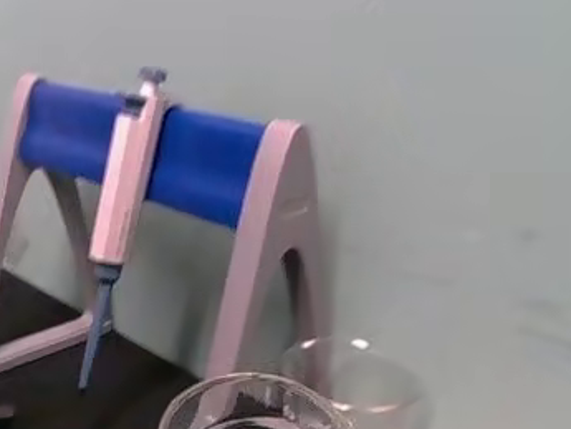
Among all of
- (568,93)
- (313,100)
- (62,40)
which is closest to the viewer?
(568,93)

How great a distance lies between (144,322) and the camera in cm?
66.5

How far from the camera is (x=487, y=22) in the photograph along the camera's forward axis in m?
0.407

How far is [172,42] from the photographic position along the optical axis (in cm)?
56.9

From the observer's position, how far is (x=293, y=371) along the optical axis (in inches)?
17.42

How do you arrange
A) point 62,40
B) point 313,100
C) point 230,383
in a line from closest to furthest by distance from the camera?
point 230,383 < point 313,100 < point 62,40

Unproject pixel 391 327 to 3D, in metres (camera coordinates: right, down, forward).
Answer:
(0.077, 0.083, 0.485)

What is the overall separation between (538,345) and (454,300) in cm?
5.9

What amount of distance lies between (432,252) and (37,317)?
467 mm

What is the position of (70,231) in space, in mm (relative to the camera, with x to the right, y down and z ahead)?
(-215, 16, 635)

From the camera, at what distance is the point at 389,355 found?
1.602ft

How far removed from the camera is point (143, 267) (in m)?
0.652

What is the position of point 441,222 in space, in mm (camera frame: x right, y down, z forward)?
(103, 6, 448)

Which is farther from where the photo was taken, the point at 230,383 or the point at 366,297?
the point at 366,297

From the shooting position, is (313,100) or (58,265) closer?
(313,100)

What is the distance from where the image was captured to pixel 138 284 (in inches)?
26.00

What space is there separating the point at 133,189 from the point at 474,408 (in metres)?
0.279

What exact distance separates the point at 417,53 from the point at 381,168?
0.080 metres

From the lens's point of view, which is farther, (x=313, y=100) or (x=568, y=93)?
(x=313, y=100)

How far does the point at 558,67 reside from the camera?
15.25 inches

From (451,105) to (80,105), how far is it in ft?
0.918

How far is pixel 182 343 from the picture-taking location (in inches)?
24.98

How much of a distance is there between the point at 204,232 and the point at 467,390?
0.262m
